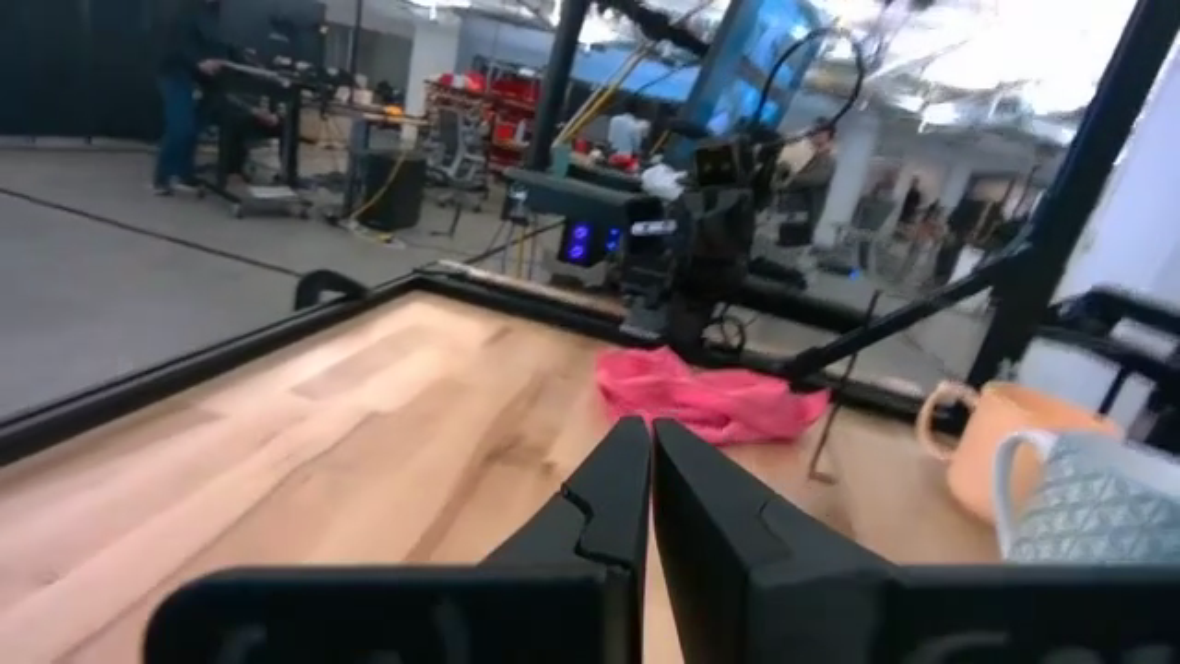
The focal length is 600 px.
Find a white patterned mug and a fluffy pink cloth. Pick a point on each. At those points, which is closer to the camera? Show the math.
White patterned mug: at (1099, 519), depth ≈ 32.4 cm
Fluffy pink cloth: at (734, 404), depth ≈ 56.9 cm
Comparison: 32.4 < 56.9
Answer: white patterned mug
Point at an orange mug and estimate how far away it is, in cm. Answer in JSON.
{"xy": [1009, 406], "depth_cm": 45.8}
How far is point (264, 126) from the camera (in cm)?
411.9
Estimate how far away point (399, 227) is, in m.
4.50
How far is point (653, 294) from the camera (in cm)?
78.8
